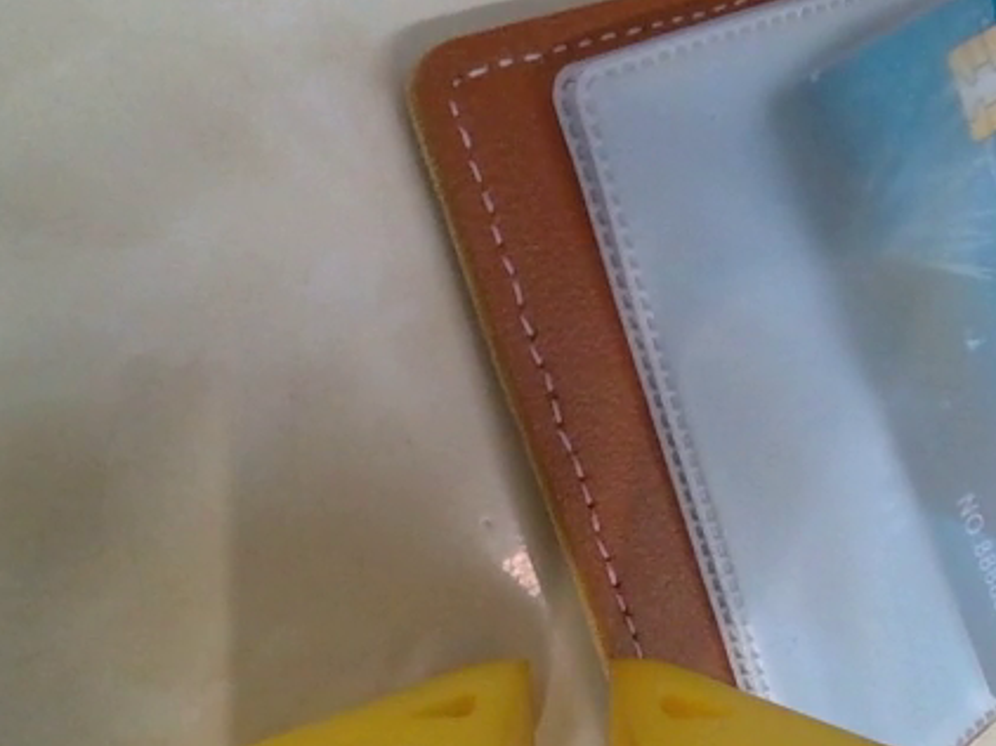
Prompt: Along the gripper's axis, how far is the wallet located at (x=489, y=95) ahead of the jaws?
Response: 17 millimeters forward.

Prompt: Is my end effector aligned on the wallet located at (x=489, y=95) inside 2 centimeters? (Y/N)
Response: N

